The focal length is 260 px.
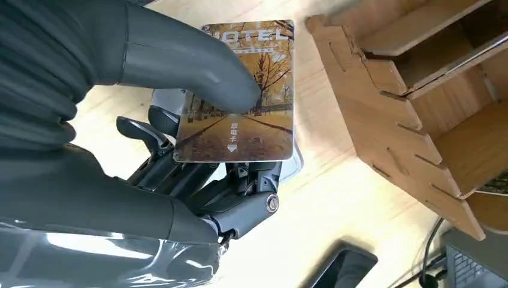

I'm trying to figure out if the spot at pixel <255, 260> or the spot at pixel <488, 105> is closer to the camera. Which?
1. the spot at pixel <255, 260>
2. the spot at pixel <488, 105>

2

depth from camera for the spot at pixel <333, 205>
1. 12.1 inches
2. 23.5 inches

1

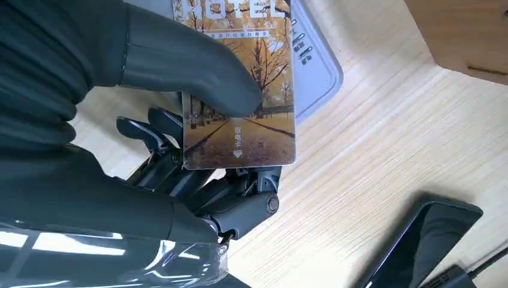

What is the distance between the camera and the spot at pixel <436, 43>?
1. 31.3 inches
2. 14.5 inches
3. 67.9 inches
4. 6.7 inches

4

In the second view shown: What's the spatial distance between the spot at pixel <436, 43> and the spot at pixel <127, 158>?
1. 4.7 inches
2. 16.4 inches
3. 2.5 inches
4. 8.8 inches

4

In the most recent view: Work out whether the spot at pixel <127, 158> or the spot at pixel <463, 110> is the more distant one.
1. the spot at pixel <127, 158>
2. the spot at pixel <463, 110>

2

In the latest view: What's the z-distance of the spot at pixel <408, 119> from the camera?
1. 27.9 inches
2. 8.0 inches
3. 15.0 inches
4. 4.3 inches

2

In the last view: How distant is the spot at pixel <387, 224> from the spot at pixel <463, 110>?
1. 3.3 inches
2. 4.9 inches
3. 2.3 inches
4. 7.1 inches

2

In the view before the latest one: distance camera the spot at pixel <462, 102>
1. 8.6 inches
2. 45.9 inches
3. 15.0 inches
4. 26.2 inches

1

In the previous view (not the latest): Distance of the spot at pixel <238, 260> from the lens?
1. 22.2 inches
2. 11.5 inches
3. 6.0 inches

2

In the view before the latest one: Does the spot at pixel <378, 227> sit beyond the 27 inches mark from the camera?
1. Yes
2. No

2

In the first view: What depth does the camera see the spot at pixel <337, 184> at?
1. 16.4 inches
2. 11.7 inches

2

